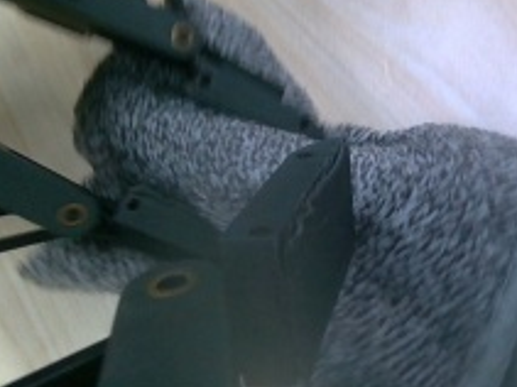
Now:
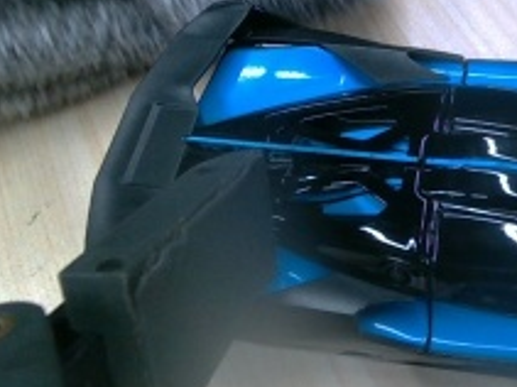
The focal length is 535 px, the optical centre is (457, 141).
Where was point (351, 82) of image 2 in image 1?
out of view
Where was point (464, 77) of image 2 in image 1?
out of view
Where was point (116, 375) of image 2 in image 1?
on the gripper
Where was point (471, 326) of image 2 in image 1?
out of view
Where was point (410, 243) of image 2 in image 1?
out of view
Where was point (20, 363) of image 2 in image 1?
on the gripper
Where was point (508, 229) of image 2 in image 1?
out of view
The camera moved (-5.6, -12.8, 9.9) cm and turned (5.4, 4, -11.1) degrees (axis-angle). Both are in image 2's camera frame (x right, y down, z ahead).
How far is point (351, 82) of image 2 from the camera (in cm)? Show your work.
Same point in image 1: out of view, so can't triangulate
Depth by eye ≈ 10.9 cm
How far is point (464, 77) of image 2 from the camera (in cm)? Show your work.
Same point in image 1: out of view, so can't triangulate
Depth by eye ≈ 11.2 cm
